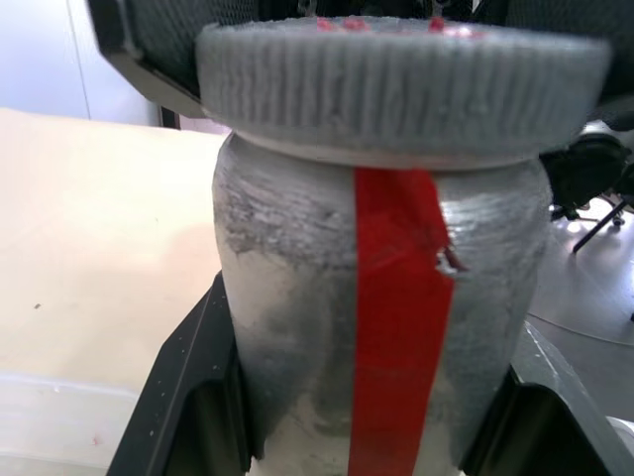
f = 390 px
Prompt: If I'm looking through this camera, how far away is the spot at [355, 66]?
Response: 4.7 cm

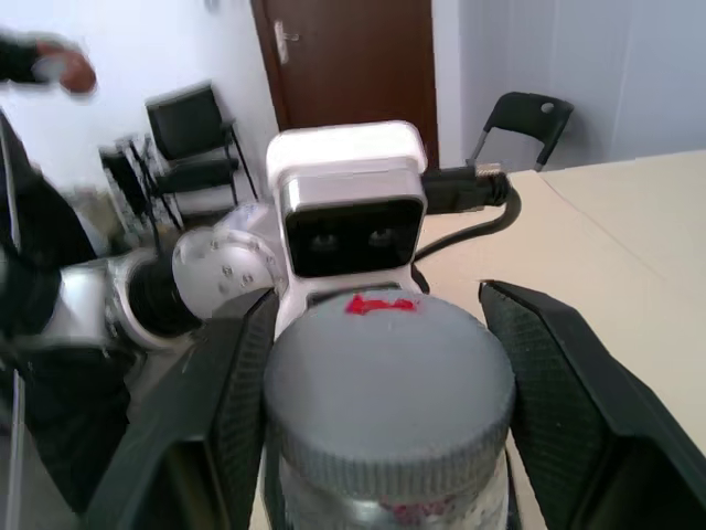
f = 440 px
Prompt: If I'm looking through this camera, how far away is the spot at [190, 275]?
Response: 24.3 cm

